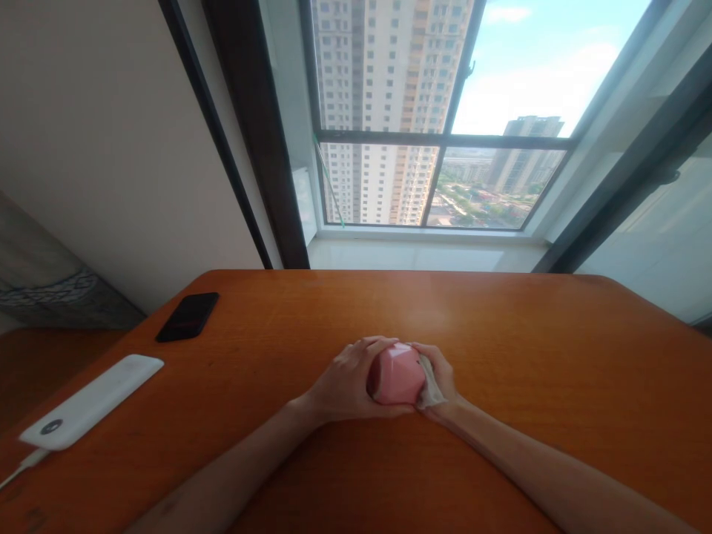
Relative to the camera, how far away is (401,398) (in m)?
0.30

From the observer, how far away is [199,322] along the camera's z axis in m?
0.50

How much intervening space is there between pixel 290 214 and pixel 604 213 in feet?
3.08

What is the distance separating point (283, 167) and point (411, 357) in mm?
630

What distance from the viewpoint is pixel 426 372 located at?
0.32 meters

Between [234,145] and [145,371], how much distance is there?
1.958ft

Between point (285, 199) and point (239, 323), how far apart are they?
44.1 cm

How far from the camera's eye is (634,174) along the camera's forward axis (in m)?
0.55

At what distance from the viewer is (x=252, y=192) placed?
0.59 metres

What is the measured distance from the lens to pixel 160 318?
0.57 meters

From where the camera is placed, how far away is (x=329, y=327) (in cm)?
49.6

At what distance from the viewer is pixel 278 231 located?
72.7 cm

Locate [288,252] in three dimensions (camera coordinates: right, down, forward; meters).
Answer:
(-0.227, -0.065, 0.795)

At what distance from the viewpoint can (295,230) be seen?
0.74m

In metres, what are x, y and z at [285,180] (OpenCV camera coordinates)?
(-0.187, -0.305, 0.619)

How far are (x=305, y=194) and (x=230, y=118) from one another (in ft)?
5.14

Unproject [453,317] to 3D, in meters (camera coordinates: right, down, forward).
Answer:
(0.223, 0.152, 0.512)
